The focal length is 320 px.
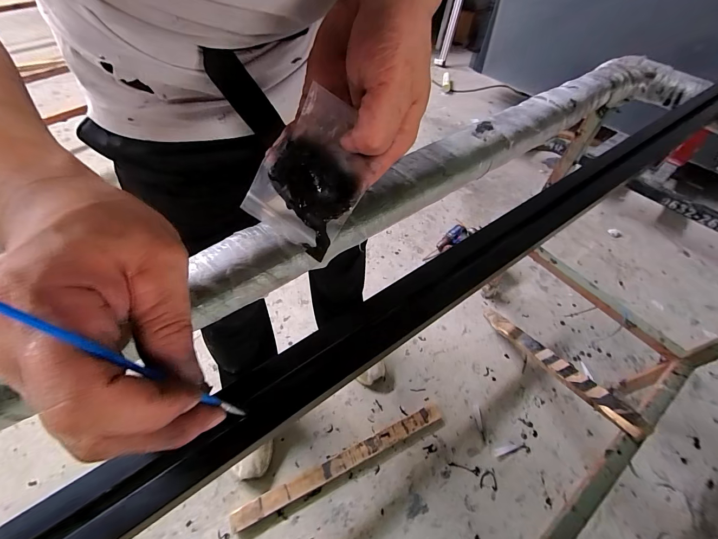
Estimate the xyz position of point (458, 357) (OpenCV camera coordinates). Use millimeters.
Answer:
(323, 287, 1044)

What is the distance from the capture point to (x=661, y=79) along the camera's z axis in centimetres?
56.0

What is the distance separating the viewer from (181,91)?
33.2cm

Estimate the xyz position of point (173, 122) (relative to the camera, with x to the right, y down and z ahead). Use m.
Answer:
(-0.206, -0.163, 0.357)

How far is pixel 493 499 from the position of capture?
818 millimetres

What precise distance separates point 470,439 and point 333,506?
40.6 centimetres

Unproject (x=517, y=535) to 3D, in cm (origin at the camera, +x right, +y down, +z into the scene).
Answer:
(38.1, 64.0, 77.2)

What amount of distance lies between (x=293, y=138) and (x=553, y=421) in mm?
1076

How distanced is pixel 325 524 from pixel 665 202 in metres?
1.768

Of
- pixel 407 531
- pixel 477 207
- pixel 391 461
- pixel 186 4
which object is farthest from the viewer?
pixel 477 207

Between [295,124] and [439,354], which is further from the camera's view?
[439,354]

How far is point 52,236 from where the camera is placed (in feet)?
0.412

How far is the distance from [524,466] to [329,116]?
1.008m

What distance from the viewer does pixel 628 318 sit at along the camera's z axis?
786mm

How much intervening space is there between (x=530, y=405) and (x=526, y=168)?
1306 mm

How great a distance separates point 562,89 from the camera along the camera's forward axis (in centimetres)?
51.1

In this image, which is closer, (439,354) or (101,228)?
(101,228)

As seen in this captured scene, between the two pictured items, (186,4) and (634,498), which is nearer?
(186,4)

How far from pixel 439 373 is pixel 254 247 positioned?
86.6 centimetres

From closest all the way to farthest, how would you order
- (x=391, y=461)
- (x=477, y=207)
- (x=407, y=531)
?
(x=407, y=531) < (x=391, y=461) < (x=477, y=207)

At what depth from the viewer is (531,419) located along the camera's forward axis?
3.058ft

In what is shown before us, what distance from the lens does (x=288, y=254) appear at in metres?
0.303

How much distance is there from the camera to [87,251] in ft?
0.422
